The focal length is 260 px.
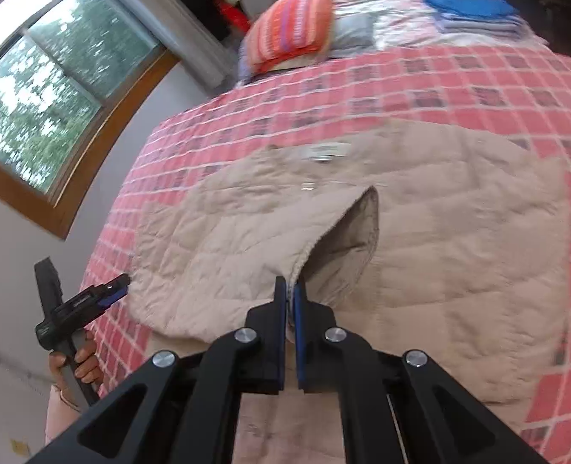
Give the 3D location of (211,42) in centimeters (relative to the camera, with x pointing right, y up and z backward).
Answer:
(-58.0, 145.9, -156.2)

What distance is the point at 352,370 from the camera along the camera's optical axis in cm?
6.3

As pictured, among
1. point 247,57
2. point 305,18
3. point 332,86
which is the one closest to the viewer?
point 332,86

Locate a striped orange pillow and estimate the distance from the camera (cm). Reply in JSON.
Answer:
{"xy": [292, 31], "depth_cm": 86.8}

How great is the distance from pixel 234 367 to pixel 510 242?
22.4 centimetres

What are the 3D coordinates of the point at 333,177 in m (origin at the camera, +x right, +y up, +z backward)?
(0.055, 0.061, -0.287)

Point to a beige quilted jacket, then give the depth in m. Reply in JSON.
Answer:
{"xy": [437, 248], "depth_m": 0.195}

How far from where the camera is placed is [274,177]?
1.090 ft

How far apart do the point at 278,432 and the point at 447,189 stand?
26.9 centimetres

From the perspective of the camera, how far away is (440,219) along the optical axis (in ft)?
0.644

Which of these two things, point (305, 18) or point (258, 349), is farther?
point (305, 18)

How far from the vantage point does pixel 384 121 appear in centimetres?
28.3

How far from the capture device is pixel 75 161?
3.552ft

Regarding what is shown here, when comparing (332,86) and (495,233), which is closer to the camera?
(495,233)

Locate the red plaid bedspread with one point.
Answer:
(501, 83)

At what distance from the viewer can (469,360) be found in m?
0.144

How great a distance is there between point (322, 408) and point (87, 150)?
5.265 feet

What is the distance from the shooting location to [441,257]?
0.622 feet

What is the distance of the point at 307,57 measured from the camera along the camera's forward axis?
952 mm

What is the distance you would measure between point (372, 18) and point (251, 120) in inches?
48.99
